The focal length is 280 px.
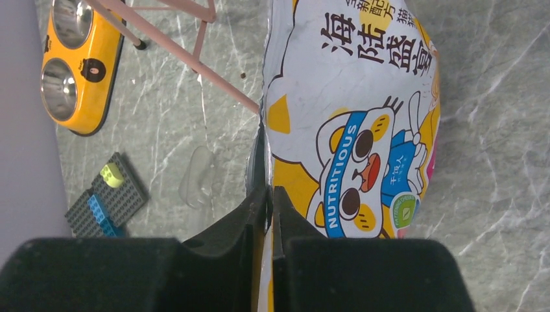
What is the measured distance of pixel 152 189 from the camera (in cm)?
60.8

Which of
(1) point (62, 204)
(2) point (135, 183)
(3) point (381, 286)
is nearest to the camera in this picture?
(3) point (381, 286)

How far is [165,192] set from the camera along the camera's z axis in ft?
1.949

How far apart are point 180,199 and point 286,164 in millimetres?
467

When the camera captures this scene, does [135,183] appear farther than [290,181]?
Yes

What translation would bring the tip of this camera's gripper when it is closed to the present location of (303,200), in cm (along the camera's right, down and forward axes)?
(2.1, 1.1, 3.2)

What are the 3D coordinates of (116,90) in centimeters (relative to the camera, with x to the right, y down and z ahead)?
(-36.1, -14.2, 61.5)

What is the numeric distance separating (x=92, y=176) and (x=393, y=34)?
756mm

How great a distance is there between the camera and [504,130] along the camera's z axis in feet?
1.097

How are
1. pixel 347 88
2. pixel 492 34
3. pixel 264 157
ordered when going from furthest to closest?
pixel 492 34 → pixel 347 88 → pixel 264 157

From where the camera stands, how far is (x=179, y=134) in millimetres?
554

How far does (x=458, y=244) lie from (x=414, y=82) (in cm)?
26.9

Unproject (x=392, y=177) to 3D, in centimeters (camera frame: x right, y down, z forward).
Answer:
(9.7, 1.9, 24.2)

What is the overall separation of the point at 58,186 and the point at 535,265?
1.030m

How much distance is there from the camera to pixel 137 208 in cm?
61.5

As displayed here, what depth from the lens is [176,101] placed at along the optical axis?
547 mm

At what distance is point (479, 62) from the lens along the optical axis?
0.336m

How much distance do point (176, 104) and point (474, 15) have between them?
19.31 inches

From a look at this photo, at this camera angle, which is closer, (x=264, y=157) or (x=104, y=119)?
(x=264, y=157)

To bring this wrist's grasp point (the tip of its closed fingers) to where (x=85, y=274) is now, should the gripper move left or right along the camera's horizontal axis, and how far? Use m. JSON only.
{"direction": "left", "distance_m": 0.016}

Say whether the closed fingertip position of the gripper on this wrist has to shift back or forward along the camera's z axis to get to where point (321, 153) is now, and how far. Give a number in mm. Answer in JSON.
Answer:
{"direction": "forward", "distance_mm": 34}

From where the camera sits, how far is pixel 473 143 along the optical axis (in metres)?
0.350

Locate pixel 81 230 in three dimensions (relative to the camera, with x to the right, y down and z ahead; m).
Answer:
(-0.506, 0.192, 0.709)

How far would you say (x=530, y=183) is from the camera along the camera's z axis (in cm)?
33.1

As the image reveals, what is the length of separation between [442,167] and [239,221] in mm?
357

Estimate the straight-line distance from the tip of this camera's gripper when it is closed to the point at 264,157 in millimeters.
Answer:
18

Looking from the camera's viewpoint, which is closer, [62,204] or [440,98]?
[440,98]
